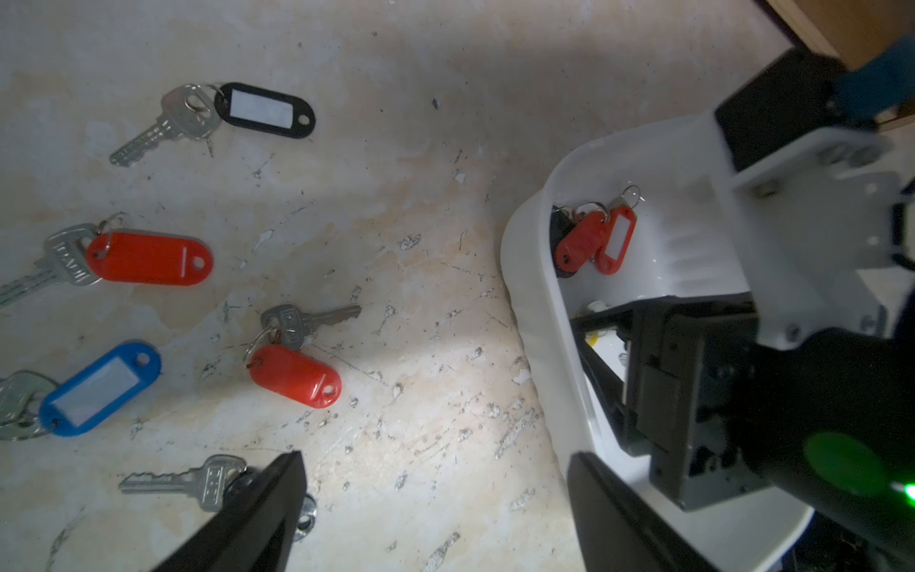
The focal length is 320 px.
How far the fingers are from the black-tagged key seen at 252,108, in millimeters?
About 191 millimeters.
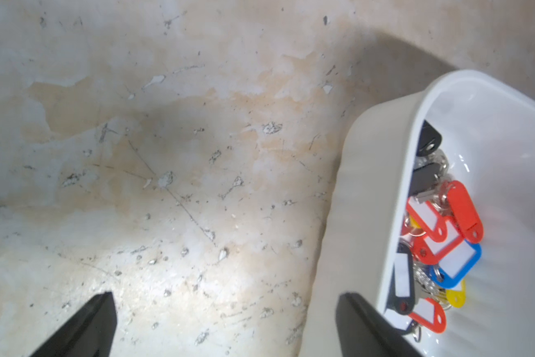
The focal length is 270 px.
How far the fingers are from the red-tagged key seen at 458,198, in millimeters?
About 228 millimeters.
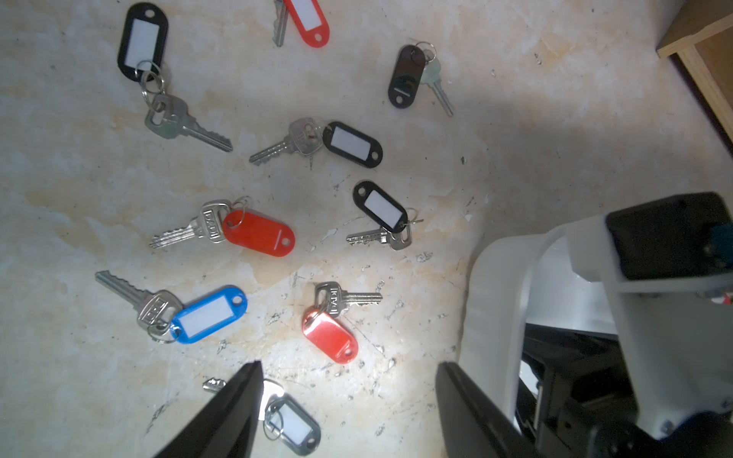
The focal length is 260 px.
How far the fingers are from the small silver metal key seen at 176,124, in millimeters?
About 180 millimeters.
